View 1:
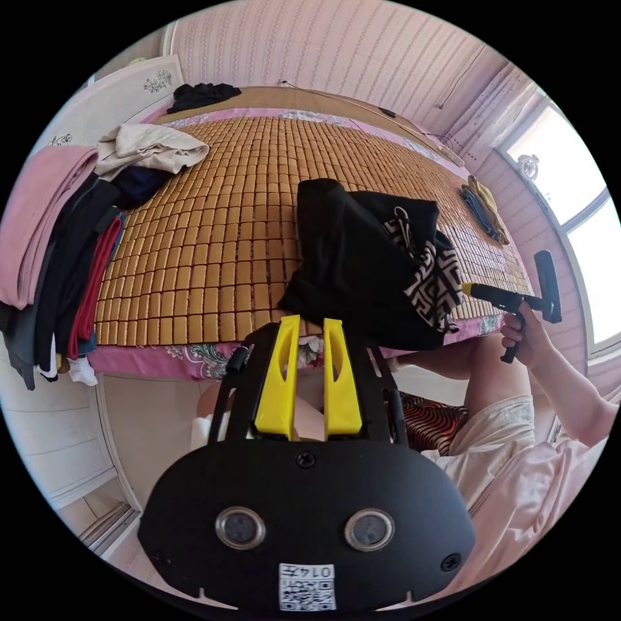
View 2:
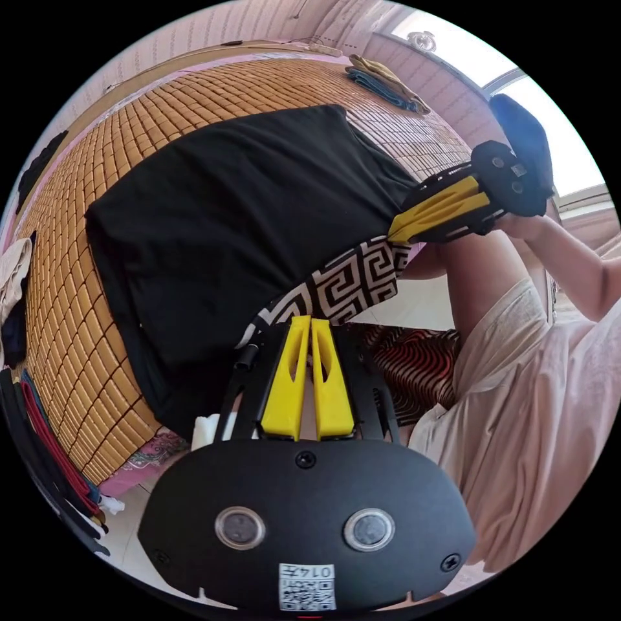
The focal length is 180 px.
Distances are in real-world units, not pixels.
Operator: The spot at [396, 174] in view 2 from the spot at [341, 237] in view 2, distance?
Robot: It comes to 184 mm.
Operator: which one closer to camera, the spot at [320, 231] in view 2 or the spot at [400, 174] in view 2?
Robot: That would be the spot at [320, 231] in view 2.
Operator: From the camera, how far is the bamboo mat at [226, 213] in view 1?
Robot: 274 mm or so.
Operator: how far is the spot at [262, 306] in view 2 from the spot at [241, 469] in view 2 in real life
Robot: Roughly 127 mm.
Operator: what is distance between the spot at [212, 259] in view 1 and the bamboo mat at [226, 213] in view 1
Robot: Roughly 100 mm in a straight line.
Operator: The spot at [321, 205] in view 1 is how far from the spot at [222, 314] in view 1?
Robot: ~211 mm
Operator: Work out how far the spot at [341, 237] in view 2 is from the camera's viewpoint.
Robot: The depth is 178 mm.
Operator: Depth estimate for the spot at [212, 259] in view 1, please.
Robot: 248 mm from the camera.
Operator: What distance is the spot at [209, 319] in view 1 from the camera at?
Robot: Estimated at 228 mm.
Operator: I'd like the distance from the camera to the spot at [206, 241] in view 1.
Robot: I'd estimate 253 mm.
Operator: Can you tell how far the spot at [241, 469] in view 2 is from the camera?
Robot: 41 mm from the camera.
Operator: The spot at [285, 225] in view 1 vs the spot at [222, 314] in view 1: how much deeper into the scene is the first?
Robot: 53 mm more distance.
